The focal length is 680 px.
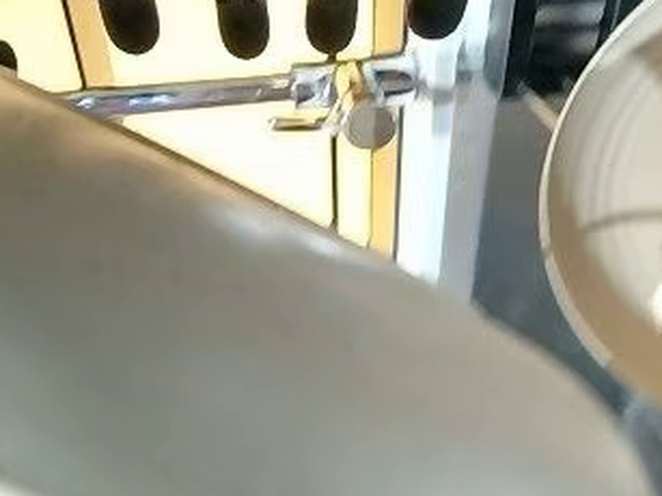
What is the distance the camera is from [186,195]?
9.9 cm

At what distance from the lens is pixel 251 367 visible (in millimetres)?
87

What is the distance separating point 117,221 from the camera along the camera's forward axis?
9.0cm

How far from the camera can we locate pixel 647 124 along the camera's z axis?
0.29 metres

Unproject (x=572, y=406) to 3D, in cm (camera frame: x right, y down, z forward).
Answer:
(3.9, 2.6, 11.8)

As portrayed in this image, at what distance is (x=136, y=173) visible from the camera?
9.6cm

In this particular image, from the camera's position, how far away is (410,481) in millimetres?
90

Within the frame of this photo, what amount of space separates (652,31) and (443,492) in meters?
0.24

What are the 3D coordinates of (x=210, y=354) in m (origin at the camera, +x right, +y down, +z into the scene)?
(-0.015, 0.013, 0.085)

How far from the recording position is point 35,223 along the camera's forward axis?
0.08 meters

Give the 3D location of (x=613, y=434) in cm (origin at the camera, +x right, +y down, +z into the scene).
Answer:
(4.8, 3.2, 12.4)

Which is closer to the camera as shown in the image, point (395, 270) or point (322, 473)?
point (322, 473)

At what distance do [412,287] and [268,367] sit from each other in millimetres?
36

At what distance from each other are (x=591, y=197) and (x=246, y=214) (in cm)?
22.8

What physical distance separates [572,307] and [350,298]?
20.4cm

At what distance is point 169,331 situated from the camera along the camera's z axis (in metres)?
0.08

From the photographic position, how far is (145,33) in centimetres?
16.5

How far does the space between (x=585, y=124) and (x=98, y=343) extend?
25.8 centimetres

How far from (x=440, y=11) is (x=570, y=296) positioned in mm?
166
